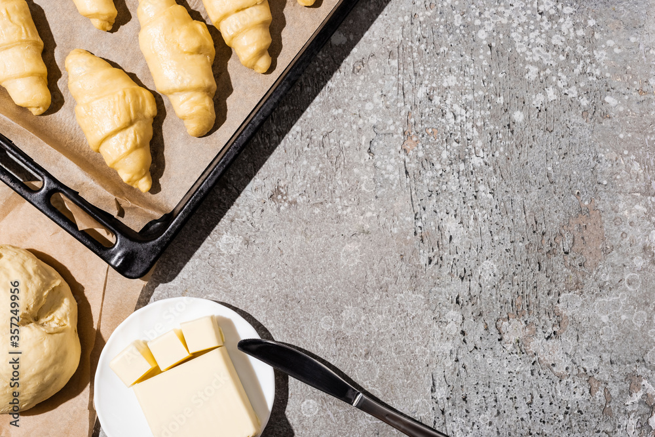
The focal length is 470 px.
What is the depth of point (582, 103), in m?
0.408
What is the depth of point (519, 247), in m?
0.402
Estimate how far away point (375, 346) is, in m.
0.398
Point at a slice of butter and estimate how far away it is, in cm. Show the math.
Location: (134, 363)
Edges: (114, 371), (153, 356)
Size in the image = √((153 − 114)² + (371 − 356)²) = 42 px
Actual size ≈ 3.2 cm
Depth = focal length × actual size ÷ size in the image = 470 × 3.2 ÷ 42 = 35.8 cm
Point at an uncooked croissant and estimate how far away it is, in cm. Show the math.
Location: (113, 116)
Edges: (79, 49), (149, 189)
Size in the image = √((149 − 79)² + (189 − 49)²) = 157 px
Actual size ≈ 11.6 cm
Depth = focal length × actual size ÷ size in the image = 470 × 11.6 ÷ 157 = 34.7 cm
